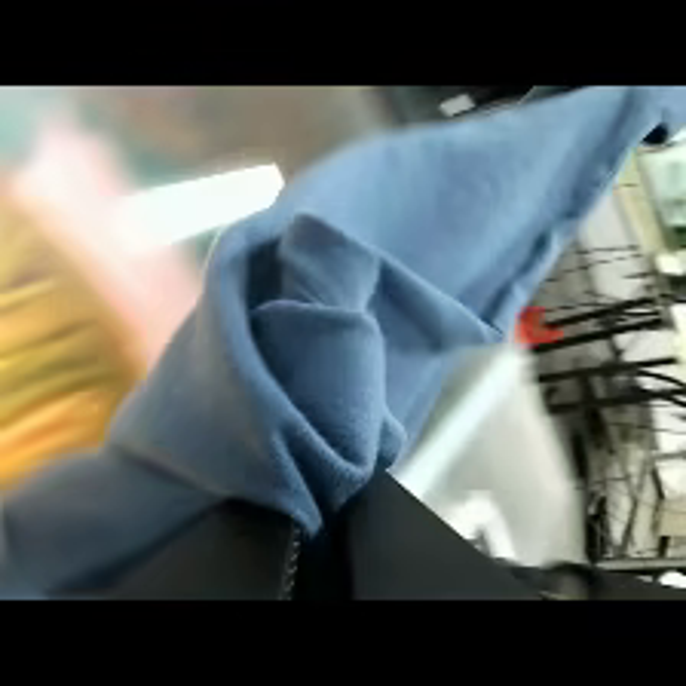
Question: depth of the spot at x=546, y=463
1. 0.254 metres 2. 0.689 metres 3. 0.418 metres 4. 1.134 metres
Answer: 4.

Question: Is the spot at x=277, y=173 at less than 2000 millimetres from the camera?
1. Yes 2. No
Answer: 1.

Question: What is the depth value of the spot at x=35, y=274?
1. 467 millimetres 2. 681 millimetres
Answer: 1.

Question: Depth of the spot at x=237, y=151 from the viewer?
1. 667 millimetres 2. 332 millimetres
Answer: 1.

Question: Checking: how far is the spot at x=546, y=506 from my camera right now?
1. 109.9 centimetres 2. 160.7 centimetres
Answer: 1.

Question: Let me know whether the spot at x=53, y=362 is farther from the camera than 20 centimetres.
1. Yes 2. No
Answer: 1.

